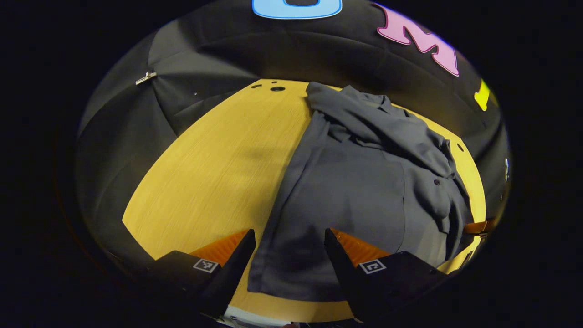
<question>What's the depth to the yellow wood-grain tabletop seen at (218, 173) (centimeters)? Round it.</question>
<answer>22 cm</answer>
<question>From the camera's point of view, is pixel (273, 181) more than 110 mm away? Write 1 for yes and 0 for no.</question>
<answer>1</answer>
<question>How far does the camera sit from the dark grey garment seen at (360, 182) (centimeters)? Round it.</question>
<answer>20 cm</answer>
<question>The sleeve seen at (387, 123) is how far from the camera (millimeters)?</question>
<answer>243 mm</answer>
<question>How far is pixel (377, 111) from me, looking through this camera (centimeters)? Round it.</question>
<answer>27 cm</answer>
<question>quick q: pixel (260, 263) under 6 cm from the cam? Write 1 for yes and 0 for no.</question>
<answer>0</answer>
